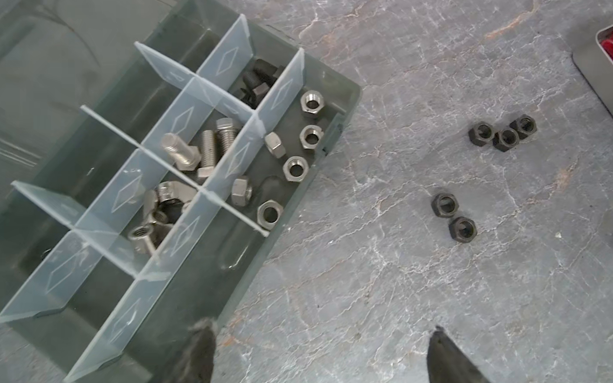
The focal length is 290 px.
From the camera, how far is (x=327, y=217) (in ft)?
0.927

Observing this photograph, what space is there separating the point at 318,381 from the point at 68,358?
0.617 feet

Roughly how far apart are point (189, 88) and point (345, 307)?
226mm

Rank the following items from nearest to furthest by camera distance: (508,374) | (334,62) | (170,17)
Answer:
(508,374)
(170,17)
(334,62)

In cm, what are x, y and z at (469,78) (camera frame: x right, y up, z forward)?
(18.3, 11.8, 31.1)

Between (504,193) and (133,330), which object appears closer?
(133,330)

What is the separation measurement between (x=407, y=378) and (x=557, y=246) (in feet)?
0.612

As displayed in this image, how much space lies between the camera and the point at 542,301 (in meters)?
0.263

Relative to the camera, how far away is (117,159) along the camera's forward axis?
293 mm

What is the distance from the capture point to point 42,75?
0.315 metres

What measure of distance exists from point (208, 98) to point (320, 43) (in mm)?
138

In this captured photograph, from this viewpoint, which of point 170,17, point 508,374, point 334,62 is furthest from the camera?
point 334,62

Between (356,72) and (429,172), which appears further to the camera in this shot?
(356,72)

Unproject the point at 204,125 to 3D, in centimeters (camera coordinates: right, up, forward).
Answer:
(-10.3, 6.4, 29.9)

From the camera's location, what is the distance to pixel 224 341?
262 millimetres

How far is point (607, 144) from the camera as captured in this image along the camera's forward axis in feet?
0.960

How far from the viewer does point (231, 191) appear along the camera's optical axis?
26.3cm

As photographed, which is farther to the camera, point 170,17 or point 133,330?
point 170,17

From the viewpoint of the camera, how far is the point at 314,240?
278 millimetres

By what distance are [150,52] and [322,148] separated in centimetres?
17.0

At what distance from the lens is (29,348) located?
26.6 cm

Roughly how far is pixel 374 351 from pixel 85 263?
10.15 inches

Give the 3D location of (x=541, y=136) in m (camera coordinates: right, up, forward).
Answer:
(0.252, 0.056, 0.296)
